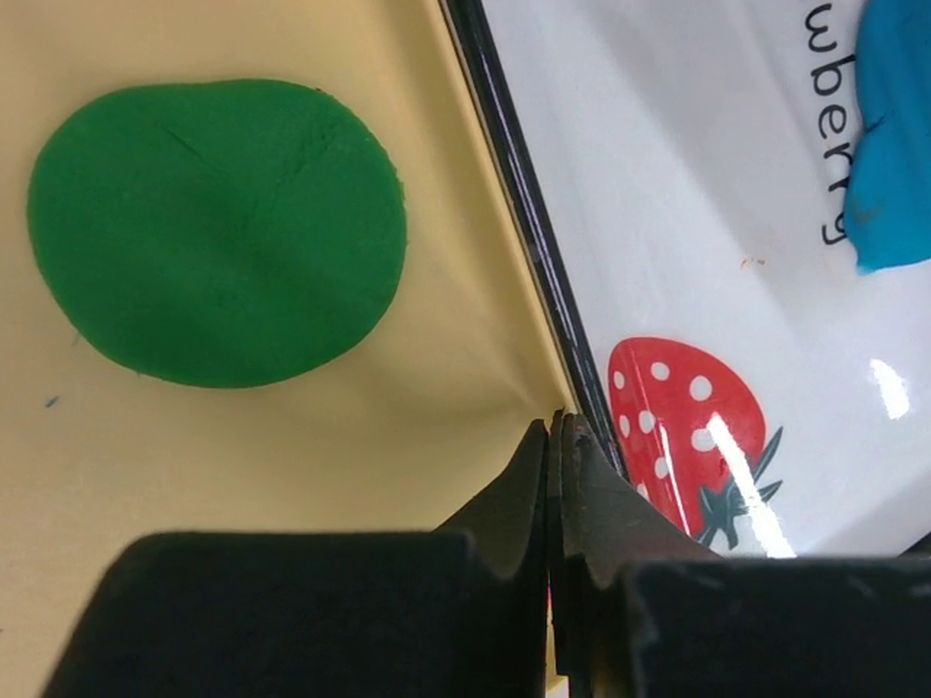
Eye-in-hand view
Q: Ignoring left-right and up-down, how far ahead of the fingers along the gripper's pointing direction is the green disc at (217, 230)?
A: around 1.1cm
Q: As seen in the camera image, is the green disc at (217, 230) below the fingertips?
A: no
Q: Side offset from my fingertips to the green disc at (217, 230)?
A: 6.5cm to the left
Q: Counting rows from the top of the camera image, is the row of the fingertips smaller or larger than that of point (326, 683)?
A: smaller
